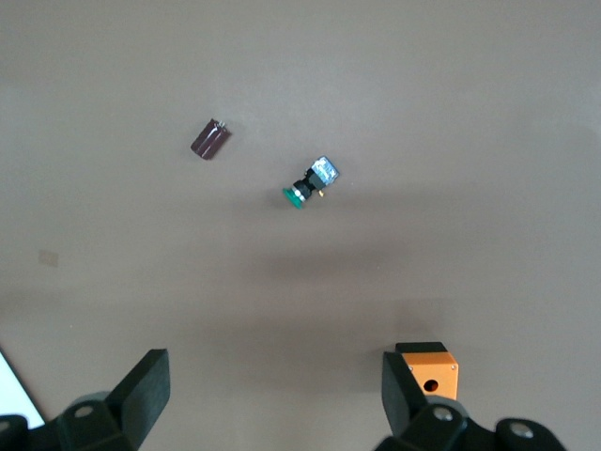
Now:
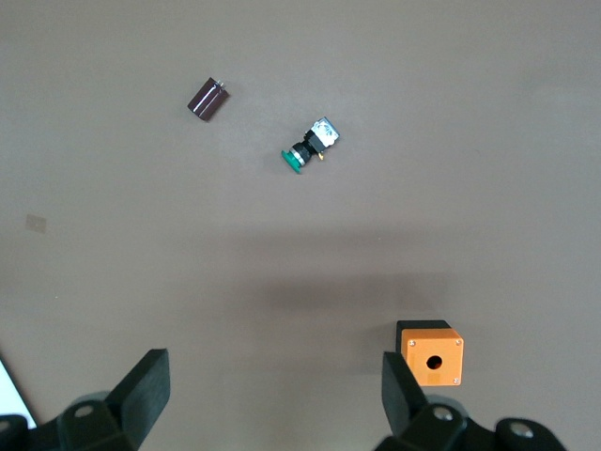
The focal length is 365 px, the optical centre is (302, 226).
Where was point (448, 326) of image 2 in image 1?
[444, 349]
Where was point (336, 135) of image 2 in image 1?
[336, 173]
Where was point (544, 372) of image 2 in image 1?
[535, 388]
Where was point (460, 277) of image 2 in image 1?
[456, 302]
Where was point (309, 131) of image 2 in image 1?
[309, 169]
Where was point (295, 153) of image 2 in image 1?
[296, 191]
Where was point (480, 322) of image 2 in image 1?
[475, 344]
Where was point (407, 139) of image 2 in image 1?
[404, 173]
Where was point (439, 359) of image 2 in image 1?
[435, 382]
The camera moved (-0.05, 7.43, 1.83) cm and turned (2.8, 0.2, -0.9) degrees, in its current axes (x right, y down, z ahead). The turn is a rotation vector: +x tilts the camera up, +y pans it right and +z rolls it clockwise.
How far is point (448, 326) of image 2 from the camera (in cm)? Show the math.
In image 1: (444, 349)
Lens distortion: small
With the camera's turn undone = (444, 349) rotated by (-2.8, -0.2, 0.9) degrees = (443, 371)
Disparity in y = 371 - 326 = 45 px
Pixels from centre = 371 - 226 = 145 px
Depth = (focal length * move down - pixels from centre * move ahead) / disparity = (365 * 7.43 - 145 * 1.83) / 45 = (2711.95 - 265.35) / 45 = 2446.6 / 45 = 54.4 cm
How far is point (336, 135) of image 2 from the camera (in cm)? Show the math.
In image 1: (336, 173)
Lens distortion: small
With the camera's turn undone = (336, 173) rotated by (-2.8, -0.2, 0.9) degrees = (335, 192)
Disparity in y = 192 - 135 = 57 px
Pixels from centre = 192 - 226 = -34 px
Depth = (focal length * move down - pixels from centre * move ahead) / disparity = (365 * 7.43 - (-34) * 1.83) / 57 = (2711.95 - (-62.22)) / 57 = 2774.17 / 57 = 48.7 cm
